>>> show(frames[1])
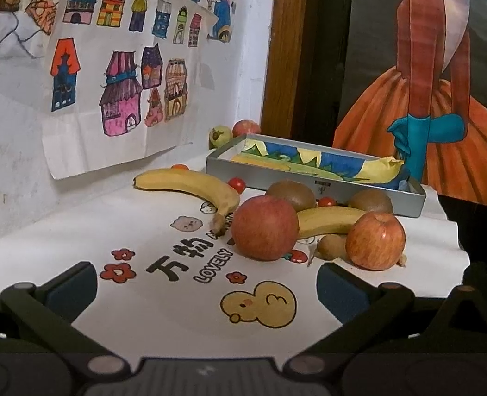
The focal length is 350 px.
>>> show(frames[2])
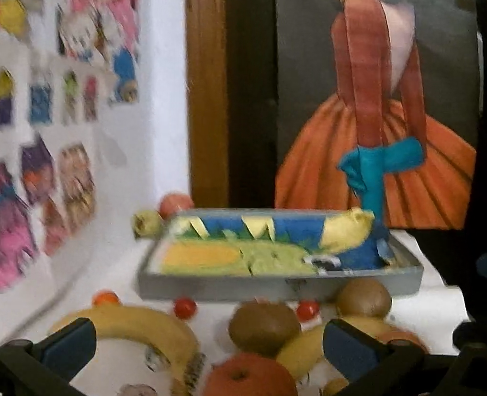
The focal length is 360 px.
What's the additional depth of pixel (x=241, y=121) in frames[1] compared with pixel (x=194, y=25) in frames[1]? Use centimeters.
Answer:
About 25 cm.
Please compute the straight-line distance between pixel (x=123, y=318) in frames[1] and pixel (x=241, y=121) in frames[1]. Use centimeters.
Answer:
About 63 cm.
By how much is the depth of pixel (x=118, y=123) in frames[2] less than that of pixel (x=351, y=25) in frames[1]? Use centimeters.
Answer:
37 cm.
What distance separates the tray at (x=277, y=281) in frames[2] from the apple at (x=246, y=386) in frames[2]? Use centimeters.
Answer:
About 19 cm.
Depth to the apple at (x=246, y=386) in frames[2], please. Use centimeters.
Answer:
About 21 cm.
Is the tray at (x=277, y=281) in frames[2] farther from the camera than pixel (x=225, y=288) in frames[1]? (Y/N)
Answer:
Y.
